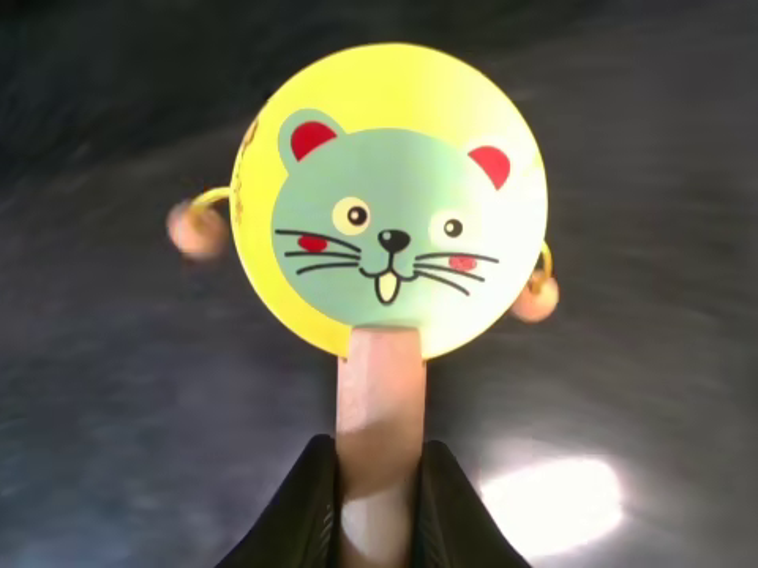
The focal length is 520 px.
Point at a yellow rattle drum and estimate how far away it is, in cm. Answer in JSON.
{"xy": [386, 191], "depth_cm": 8.6}
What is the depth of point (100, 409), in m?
0.201
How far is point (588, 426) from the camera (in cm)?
19.0
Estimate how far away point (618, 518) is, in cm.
18.6
